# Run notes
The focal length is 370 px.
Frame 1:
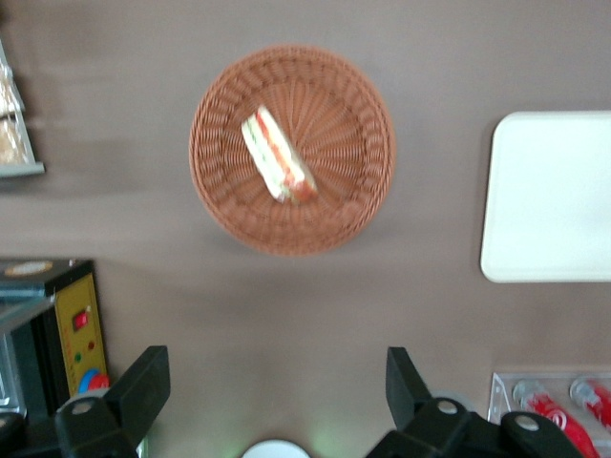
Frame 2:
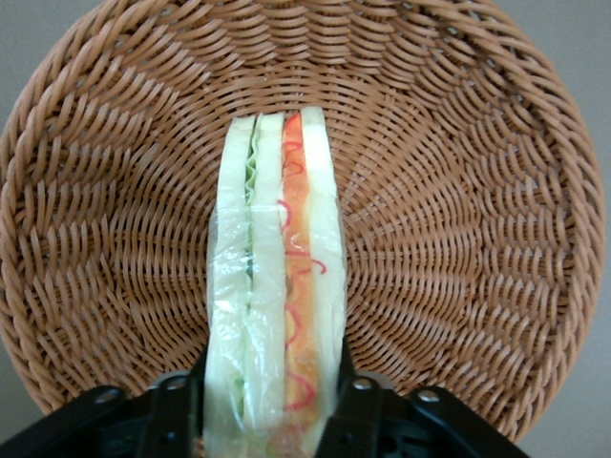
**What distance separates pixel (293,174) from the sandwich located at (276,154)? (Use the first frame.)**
They're about 3.7 cm apart.

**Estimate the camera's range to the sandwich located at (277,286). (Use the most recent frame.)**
13.2 cm or so.

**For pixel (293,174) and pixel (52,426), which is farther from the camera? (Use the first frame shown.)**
Pixel (293,174) sits farther back.

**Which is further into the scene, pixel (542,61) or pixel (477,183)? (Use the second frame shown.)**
Pixel (477,183) is further away.

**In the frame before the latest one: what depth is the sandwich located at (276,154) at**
It's about 51.4 cm away.

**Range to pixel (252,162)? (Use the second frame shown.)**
It's roughly 15.5 cm from the lens.

